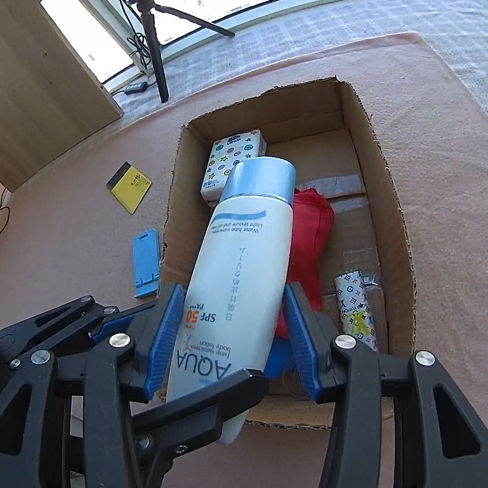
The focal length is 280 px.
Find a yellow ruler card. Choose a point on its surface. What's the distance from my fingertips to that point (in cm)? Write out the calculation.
Where the fingertips would meet: at (233, 293), depth ≈ 12.9 cm
Yellow ruler card: at (129, 184), depth ≈ 37.1 cm
Forward = object depth − fingertip depth = 37.1 − 12.9 = 24.2 cm
Right of the fingertips ≈ -14.5 cm
Down from the fingertips ≈ -8.3 cm
Total distance = √(forward² + right² + down²) = √(24.2² + (-14.5)² + (-8.3)²) = 29.4 cm
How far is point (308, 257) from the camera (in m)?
0.181
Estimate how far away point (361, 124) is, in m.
0.197
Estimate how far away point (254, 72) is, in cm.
36.0
